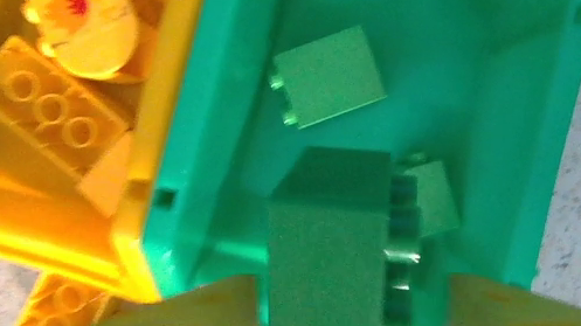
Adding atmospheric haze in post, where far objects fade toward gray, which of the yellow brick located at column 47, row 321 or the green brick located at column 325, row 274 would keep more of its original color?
The green brick

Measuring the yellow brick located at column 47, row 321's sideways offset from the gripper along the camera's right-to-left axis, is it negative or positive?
Positive

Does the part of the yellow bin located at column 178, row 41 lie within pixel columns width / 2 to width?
No

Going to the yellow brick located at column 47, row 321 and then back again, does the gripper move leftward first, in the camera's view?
Yes

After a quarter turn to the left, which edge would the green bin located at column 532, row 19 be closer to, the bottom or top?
Top

